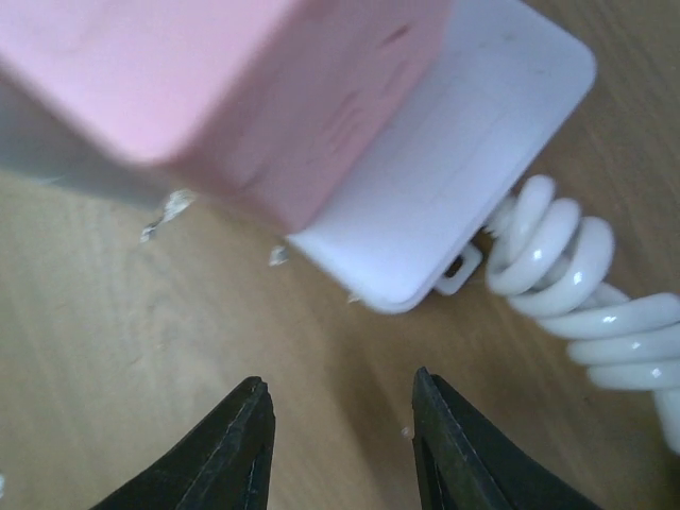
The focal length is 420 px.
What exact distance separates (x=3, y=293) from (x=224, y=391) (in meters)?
0.079

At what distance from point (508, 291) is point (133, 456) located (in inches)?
4.66

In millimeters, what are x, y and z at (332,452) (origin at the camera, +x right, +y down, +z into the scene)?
(-3, 57, 121)

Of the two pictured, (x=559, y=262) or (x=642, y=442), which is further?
(x=642, y=442)

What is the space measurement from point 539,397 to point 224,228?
10.5 centimetres

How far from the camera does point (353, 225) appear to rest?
9.3 cm

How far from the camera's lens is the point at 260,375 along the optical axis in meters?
0.124

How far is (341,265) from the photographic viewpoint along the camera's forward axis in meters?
0.093

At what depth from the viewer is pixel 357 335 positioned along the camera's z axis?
122 mm

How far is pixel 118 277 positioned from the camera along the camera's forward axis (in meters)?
0.129

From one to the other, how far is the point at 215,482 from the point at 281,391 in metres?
0.062

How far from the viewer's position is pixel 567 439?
11.6 cm

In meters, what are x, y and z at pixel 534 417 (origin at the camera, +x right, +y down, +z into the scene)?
(0.055, 0.046, 0.117)

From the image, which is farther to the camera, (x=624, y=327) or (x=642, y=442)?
(x=642, y=442)

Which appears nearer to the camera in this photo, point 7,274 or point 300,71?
point 300,71

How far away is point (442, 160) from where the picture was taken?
3.66 inches

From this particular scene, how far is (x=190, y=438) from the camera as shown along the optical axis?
6.8 centimetres

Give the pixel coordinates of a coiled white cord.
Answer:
[574, 276]

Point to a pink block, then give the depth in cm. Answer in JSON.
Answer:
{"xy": [214, 86], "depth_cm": 3.7}
